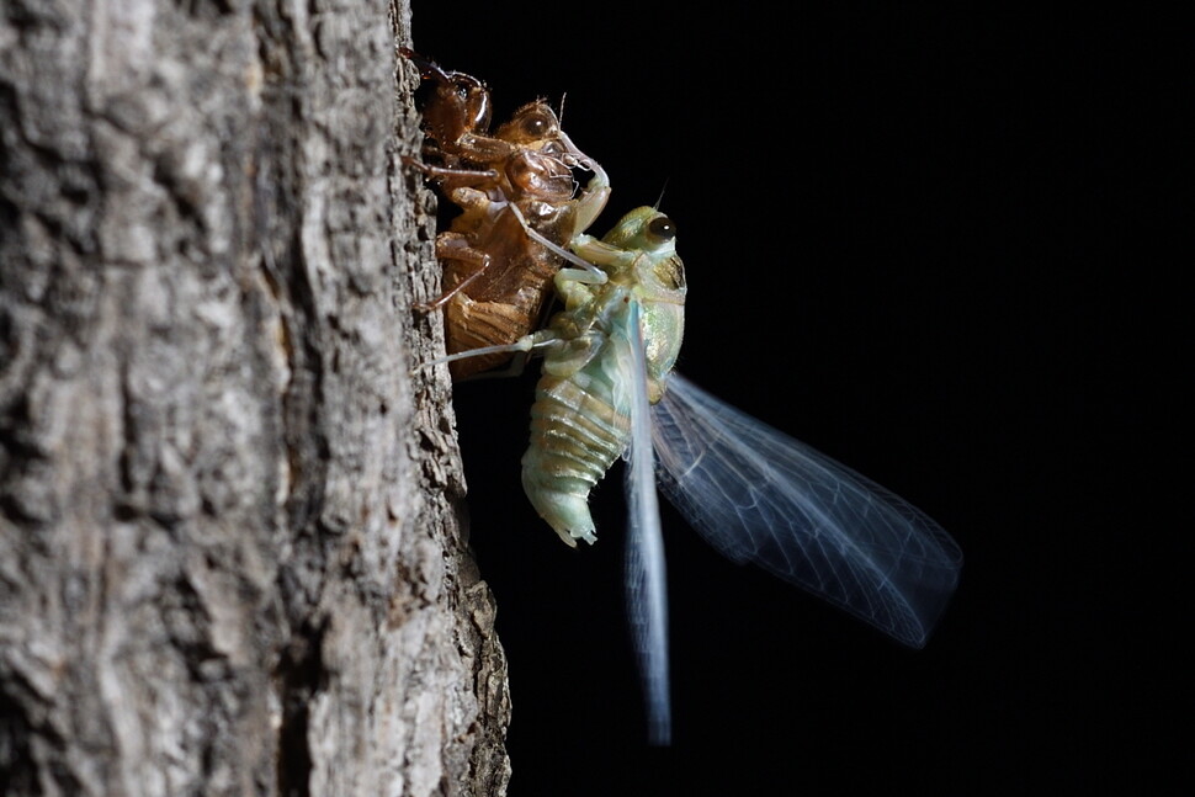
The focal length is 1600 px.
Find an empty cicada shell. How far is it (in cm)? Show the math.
Position in the image: (494, 212)
Endpoints: (479, 81), (502, 362)
Size in the image = sqrt((502 - 479)**2 + (362 - 81)**2) = 282 px
Real size ~ 2.5 cm
Distance from the camera = focal length * real size / size in the image = 1600 * 2.5 / 282 = 14.2 cm
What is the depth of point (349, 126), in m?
0.11
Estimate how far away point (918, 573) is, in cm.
16.0
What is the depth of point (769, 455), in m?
0.17
